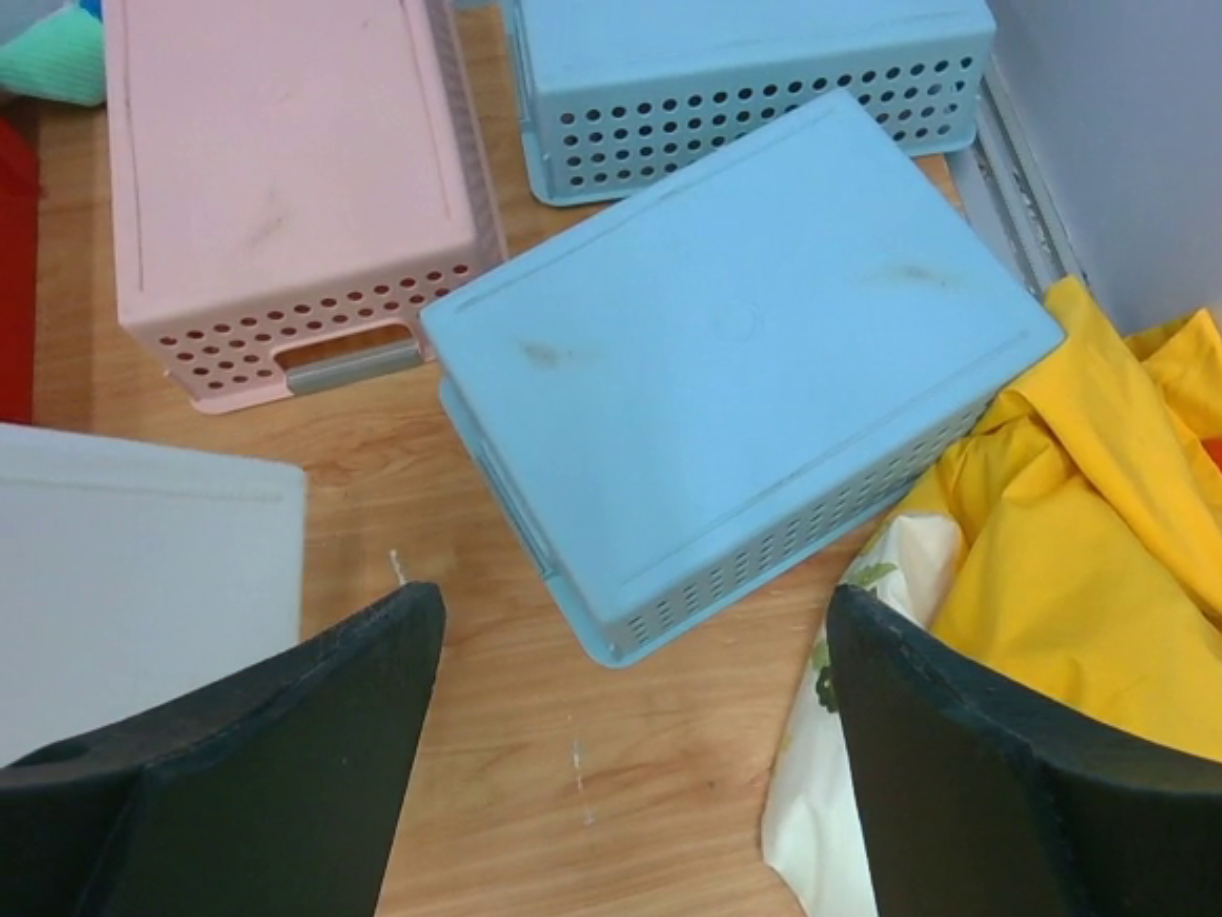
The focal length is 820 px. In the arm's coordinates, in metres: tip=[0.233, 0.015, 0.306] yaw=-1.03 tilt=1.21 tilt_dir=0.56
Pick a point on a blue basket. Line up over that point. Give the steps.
Blue basket: at (711, 377)
Going straight down, the gripper lands at: (676, 728)
Offset right in the picture: about 0.019 m
Offset up in the picture: about 0.158 m
Picture right, in the arm's axes = (cos(yaw), sin(yaw)) = (cos(-1.03), sin(-1.03)) = (0.515, -0.857)
Picture up, in the arm's axes = (-sin(yaw), cos(yaw)) = (0.857, 0.515)
Move = offset right * picture right + offset up * picture up = 0.019 * (0.515, -0.857) + 0.158 * (0.857, 0.515) = (0.145, 0.065) m
New position = tip + move = (0.233, 0.015) + (0.145, 0.065) = (0.378, 0.080) m
Distance to move = sqrt(0.145^2 + 0.065^2) = 0.159 m
Lined up already (within 0.02 m)? 0.159 >= 0.02, so no
